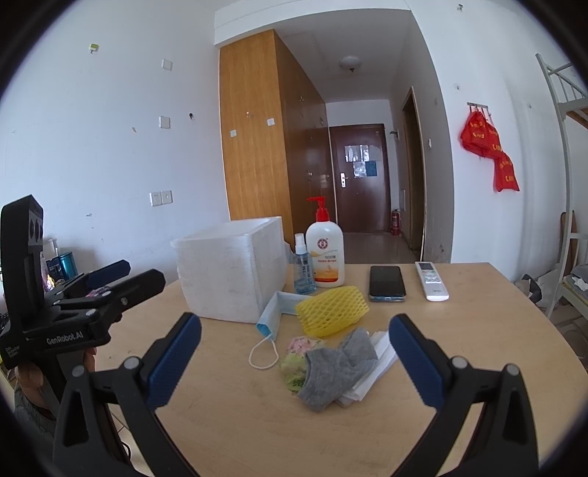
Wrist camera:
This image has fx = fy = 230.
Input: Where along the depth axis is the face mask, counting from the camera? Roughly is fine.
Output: 34 centimeters
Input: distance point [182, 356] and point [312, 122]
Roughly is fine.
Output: 304 centimeters
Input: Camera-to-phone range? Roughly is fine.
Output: 45 centimeters
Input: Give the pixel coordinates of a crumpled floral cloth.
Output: [300, 358]
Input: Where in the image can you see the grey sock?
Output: [340, 371]
